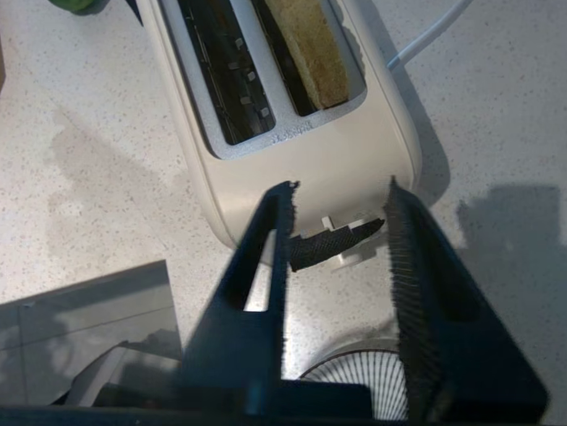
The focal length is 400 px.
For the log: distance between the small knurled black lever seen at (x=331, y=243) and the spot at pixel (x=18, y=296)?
Looks like 0.359 meters.
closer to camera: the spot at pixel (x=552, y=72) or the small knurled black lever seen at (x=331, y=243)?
The small knurled black lever seen at (x=331, y=243), I think.
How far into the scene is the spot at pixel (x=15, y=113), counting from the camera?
Maybe 0.456 meters.
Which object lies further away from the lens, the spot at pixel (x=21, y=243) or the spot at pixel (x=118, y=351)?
The farther one is the spot at pixel (x=118, y=351).
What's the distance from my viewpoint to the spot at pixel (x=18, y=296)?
Approximately 0.416 meters.
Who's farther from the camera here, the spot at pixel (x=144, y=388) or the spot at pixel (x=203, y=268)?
The spot at pixel (x=144, y=388) is further away.
